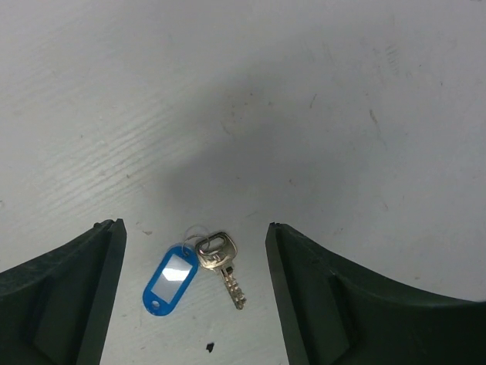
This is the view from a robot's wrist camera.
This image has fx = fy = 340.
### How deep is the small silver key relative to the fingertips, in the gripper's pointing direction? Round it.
2 centimeters

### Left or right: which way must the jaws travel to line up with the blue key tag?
left

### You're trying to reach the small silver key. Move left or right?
right

